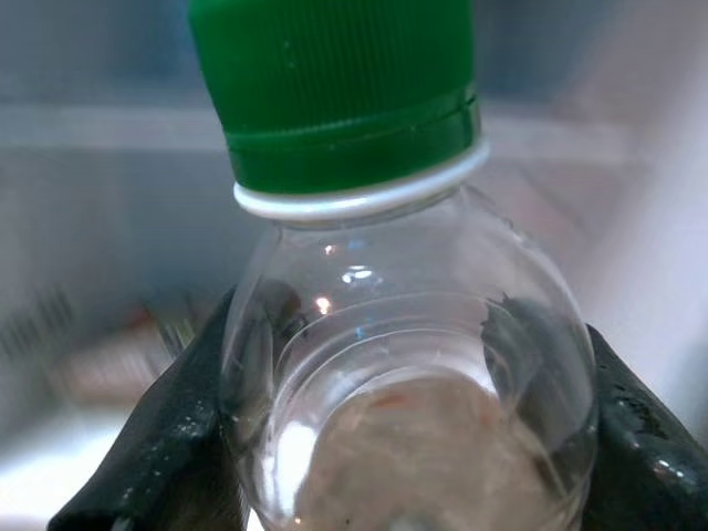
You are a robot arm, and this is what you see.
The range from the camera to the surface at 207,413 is 6cm.
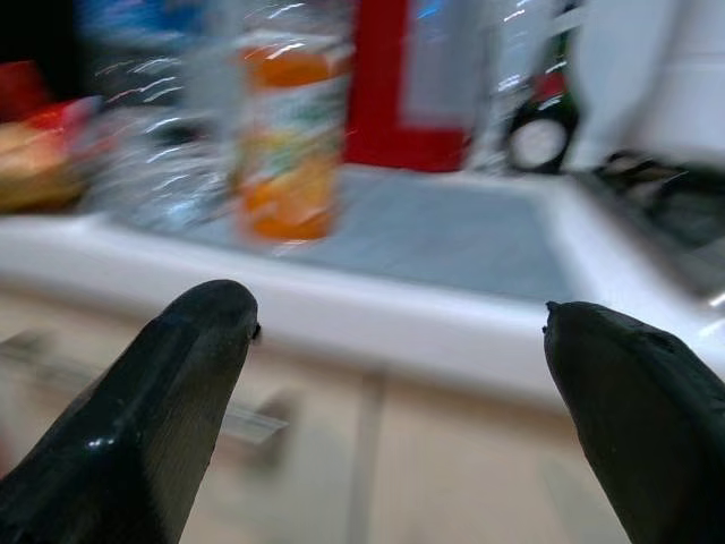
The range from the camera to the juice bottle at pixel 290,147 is 26cm.
